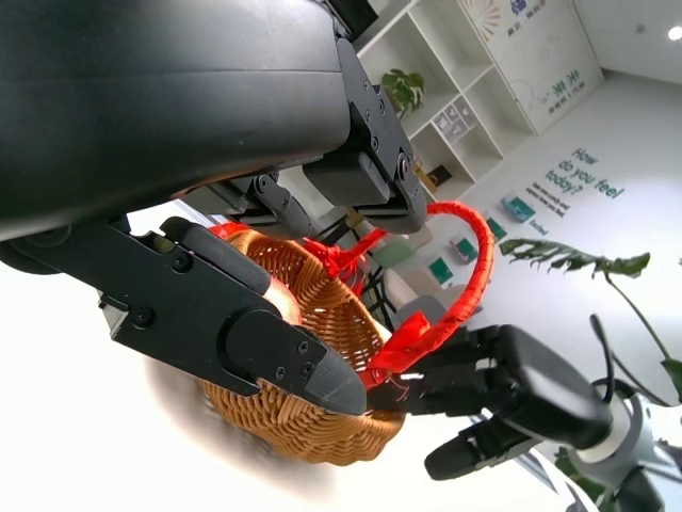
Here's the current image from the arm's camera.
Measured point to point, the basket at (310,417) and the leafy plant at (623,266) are 6 feet apart.
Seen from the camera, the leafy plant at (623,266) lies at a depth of 6 feet.
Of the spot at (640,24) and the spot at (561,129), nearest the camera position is the spot at (640,24).
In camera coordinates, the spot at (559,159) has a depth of 11 feet.
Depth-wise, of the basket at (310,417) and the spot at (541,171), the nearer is the basket at (310,417).
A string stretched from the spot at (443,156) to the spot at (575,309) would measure 7 feet.
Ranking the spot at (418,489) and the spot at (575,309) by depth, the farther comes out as the spot at (575,309).
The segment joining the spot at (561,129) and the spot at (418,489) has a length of 13 feet.
